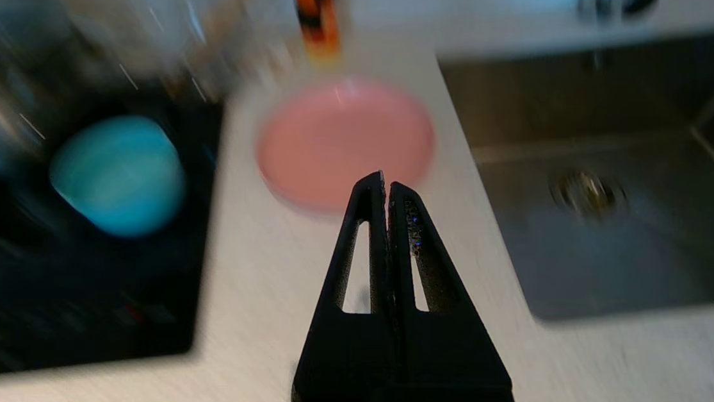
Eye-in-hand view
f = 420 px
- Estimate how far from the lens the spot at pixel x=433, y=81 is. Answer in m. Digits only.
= 0.563
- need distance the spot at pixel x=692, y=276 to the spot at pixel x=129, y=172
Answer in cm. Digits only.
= 75.8
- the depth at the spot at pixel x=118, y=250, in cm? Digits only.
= 40.7
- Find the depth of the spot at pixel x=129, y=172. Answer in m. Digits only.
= 0.449
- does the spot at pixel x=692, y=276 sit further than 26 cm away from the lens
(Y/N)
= Y.
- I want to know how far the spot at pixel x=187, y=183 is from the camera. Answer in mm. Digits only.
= 458
